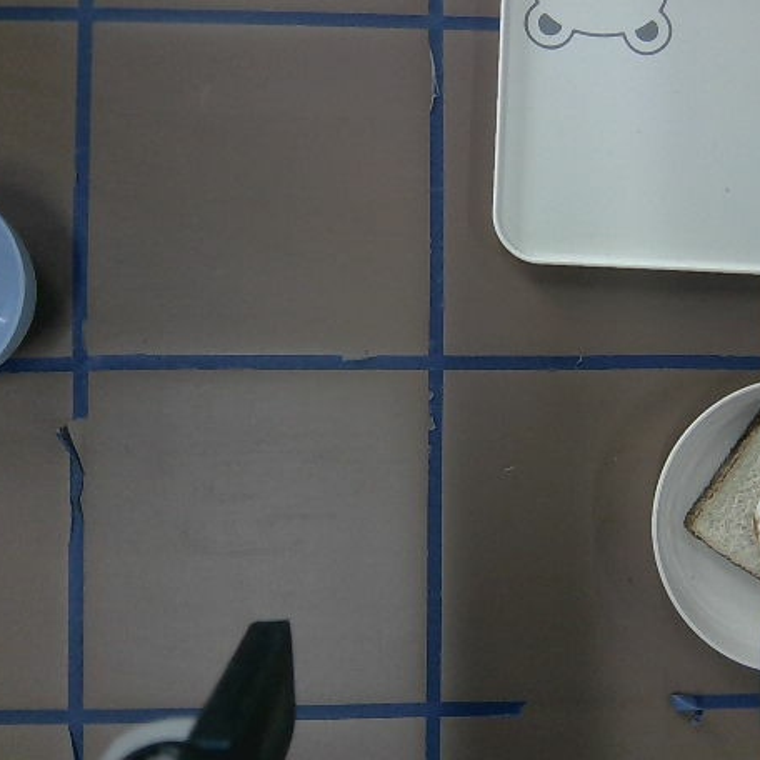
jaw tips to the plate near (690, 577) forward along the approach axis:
358 millimeters
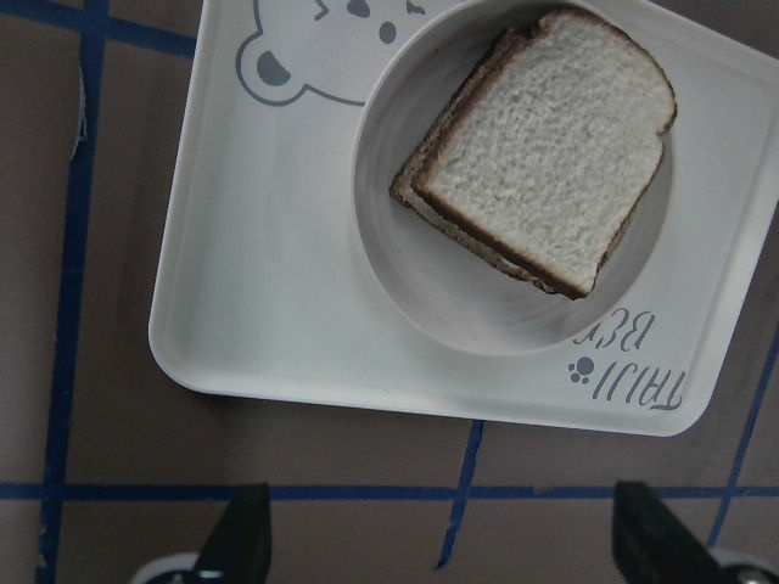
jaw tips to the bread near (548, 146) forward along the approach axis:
137 millimeters
